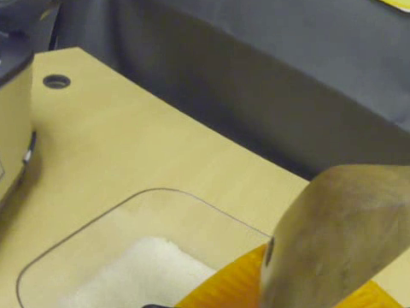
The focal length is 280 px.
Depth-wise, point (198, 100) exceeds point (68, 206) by 27.9 cm.
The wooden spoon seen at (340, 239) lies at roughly 6.3 cm from the camera.
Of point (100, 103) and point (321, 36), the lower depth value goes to point (321, 36).
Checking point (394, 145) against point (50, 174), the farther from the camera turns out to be point (394, 145).
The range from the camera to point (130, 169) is 37.5 cm.
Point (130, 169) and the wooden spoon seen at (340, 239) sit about 34.1 cm from each other.
